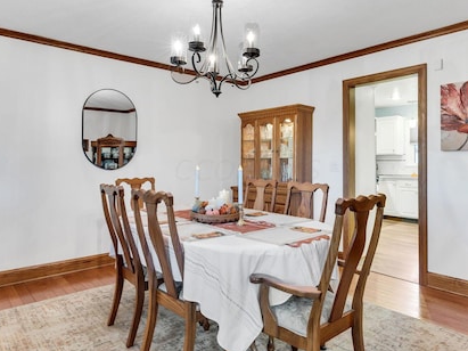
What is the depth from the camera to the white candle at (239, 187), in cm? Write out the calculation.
Edges: (240, 164), (240, 205)
Real size across the line of sight ~ 26.7 cm
Size in pixels = 205 - 164 = 41 px
Focal length ~ 340 px
Distance = focal length * real size / size in pixels = 340 * 26.7 / 41 = 221.4 cm
